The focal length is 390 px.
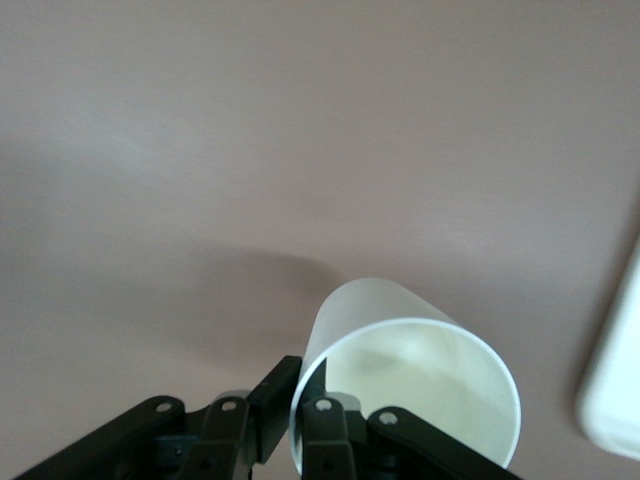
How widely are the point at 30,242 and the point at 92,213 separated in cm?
4.3

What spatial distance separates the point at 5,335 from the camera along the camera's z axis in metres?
0.25

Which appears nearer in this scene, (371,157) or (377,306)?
(377,306)

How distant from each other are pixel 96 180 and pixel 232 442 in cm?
21.1

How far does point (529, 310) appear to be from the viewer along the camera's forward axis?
0.27 m

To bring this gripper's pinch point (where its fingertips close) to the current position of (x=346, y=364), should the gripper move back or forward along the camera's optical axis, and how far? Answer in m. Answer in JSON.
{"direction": "forward", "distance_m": 0.036}

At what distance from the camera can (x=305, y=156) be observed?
0.25m

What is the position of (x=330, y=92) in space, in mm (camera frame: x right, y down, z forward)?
(5, -98, 249)

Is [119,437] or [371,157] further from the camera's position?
[371,157]

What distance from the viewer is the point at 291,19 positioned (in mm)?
244

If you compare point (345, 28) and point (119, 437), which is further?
point (345, 28)

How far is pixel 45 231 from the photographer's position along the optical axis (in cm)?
24.4

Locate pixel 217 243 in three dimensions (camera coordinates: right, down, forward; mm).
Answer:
(-69, -1, 252)

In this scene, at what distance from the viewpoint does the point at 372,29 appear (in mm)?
248

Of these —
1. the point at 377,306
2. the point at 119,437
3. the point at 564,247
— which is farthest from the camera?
the point at 564,247

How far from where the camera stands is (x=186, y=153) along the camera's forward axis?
0.25 metres

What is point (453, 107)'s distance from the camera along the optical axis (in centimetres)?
25.5

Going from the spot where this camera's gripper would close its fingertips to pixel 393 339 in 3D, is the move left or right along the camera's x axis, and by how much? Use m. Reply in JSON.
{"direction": "right", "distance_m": 0.047}

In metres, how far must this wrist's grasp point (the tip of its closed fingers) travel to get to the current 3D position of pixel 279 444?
0.13

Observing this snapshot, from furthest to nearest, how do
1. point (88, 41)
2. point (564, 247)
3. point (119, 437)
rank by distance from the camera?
point (564, 247), point (88, 41), point (119, 437)

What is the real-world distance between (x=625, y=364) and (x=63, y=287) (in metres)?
0.38

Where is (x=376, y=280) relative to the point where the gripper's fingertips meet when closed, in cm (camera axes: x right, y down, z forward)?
(4.1, -4.1, 6.1)

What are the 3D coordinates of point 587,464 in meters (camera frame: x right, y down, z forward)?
(0.194, 0.162, 0.283)

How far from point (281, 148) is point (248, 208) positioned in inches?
1.74

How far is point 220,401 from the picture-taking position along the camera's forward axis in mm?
115

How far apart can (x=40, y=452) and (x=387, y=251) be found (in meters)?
0.27

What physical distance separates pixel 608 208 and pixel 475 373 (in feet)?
0.65
